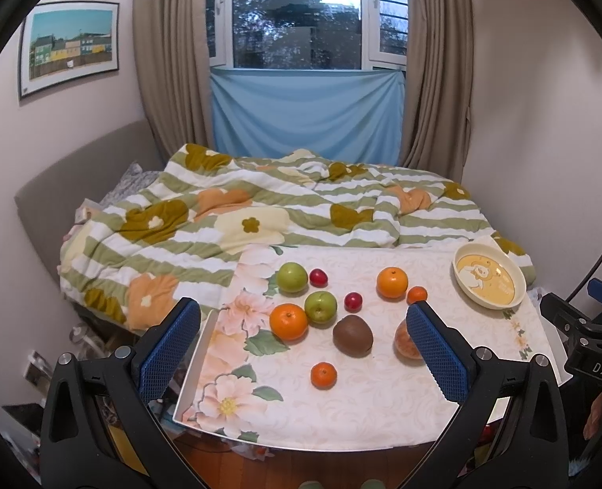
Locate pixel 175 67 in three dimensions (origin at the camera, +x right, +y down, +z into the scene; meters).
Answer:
(-0.771, -1.058, 1.041)

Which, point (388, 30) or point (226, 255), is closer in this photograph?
point (226, 255)

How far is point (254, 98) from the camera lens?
1389 mm

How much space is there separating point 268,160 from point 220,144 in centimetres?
47.0

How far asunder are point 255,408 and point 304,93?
5.308 feet

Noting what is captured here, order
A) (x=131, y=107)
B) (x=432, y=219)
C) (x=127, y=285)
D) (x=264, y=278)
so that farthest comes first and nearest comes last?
(x=131, y=107) > (x=432, y=219) > (x=127, y=285) > (x=264, y=278)

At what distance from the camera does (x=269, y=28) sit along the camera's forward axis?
1095 millimetres

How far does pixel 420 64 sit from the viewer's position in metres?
1.00

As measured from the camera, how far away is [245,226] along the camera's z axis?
2.846ft

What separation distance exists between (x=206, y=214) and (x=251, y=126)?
0.89m

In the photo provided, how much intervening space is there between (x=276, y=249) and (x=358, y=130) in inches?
51.67

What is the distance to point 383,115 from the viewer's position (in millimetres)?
1409

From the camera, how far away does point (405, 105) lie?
1.24 m

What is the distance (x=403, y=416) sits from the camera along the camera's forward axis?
0.819 ft

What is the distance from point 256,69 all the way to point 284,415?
170.3cm

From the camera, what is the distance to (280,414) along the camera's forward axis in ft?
0.88

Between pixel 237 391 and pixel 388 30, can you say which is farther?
pixel 388 30

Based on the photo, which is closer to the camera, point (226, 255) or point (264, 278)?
point (264, 278)

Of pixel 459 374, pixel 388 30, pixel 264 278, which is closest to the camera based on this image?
pixel 459 374

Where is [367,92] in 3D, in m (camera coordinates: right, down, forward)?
(0.435, -0.982, 1.321)

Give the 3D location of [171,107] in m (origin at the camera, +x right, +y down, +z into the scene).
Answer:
(-0.837, -0.863, 1.224)

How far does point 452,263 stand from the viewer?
17.04 inches

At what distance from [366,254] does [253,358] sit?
0.32m
